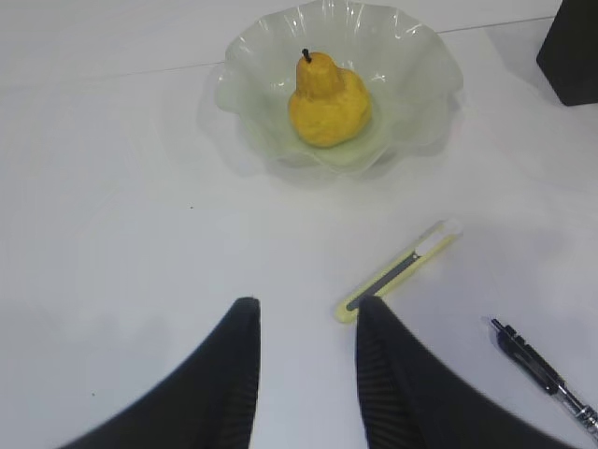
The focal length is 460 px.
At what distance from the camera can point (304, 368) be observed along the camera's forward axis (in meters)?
0.327

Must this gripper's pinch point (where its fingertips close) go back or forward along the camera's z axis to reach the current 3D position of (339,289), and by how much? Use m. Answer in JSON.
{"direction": "forward", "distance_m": 0.238}

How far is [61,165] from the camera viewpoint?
1.445ft

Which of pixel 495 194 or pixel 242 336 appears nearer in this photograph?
pixel 242 336

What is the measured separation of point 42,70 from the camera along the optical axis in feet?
1.698

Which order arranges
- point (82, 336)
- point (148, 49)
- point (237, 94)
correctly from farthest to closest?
point (148, 49) > point (237, 94) > point (82, 336)

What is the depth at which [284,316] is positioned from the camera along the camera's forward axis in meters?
0.348

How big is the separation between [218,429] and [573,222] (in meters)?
0.393

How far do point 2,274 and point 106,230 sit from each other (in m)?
0.086

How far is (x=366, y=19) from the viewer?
0.467m

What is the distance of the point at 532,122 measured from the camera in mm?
443

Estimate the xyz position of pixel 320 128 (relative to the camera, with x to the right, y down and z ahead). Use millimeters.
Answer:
(18, -71, 401)

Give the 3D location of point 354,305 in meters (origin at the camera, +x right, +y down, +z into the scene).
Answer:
(0.041, 0.072, 0.344)

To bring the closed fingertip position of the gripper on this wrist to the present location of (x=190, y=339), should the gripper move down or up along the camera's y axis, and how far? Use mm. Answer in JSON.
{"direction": "down", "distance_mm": 64}

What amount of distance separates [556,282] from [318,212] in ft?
0.632

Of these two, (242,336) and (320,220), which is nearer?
(242,336)

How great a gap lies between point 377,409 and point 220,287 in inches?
11.04

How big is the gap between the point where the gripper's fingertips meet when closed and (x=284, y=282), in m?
0.245

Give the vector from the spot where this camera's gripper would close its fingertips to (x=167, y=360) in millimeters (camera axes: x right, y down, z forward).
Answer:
(-98, 77, 214)

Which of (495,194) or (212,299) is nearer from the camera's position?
(212,299)

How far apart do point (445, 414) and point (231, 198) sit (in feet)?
1.160

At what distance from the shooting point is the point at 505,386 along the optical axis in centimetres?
31.4

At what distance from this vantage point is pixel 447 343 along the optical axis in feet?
1.088

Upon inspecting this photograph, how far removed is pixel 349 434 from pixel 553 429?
0.131m

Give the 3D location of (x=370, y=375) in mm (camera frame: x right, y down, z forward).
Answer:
(15, 36, 101)

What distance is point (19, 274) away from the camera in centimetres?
37.8

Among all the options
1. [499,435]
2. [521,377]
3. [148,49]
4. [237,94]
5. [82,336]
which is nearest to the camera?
[499,435]
